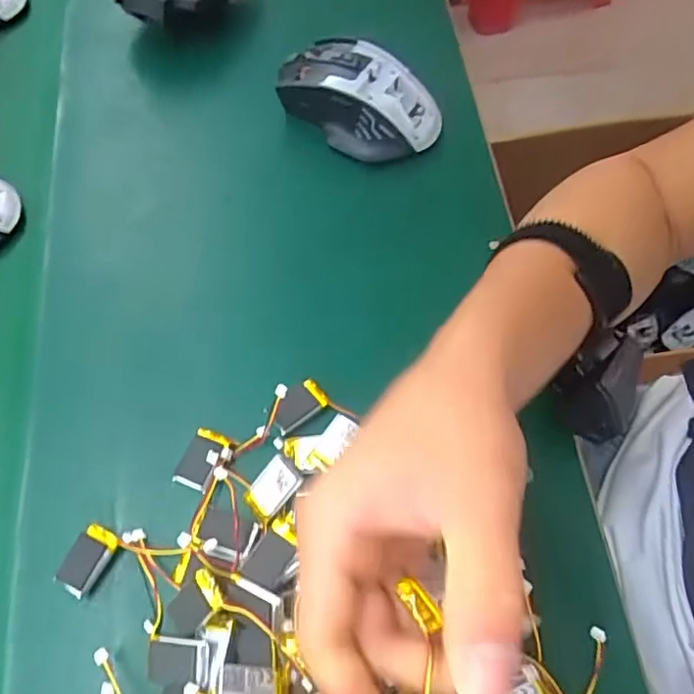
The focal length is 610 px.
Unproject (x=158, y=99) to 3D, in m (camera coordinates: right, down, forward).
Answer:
(-0.133, -0.173, 0.434)

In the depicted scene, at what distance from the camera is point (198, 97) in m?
0.442

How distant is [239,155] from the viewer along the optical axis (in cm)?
42.0

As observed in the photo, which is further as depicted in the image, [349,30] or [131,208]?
[349,30]

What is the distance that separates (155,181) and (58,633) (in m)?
0.272

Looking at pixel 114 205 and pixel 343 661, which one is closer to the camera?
pixel 343 661

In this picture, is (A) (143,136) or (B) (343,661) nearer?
(B) (343,661)

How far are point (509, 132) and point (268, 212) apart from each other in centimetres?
149.1

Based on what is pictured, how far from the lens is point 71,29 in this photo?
489mm

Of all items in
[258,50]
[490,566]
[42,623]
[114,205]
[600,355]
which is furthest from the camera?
[258,50]

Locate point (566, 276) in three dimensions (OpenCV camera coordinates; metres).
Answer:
(0.103, -0.032, 0.297)

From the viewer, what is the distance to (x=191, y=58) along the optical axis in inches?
17.72

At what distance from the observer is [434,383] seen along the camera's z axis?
8.80 inches

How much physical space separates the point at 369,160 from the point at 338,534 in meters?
0.294

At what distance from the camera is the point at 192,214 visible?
40.7cm

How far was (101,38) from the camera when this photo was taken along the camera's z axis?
47.9cm

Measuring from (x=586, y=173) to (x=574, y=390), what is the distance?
0.135 m

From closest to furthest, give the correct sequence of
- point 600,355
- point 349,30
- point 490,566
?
point 490,566 → point 600,355 → point 349,30

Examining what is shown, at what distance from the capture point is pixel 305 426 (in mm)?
326

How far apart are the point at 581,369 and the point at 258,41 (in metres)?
0.352

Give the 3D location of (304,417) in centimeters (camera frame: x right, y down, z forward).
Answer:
(-2.4, 3.9, 32.8)

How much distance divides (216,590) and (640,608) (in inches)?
10.23

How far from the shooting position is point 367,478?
0.198 m
